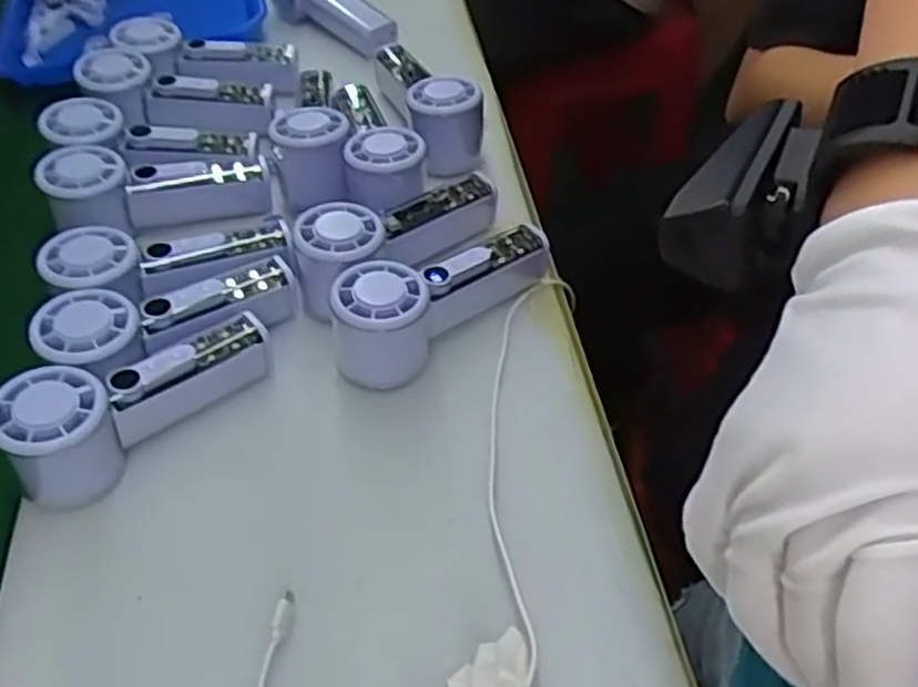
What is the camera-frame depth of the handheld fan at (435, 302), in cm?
52.5
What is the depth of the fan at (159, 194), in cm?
59.7
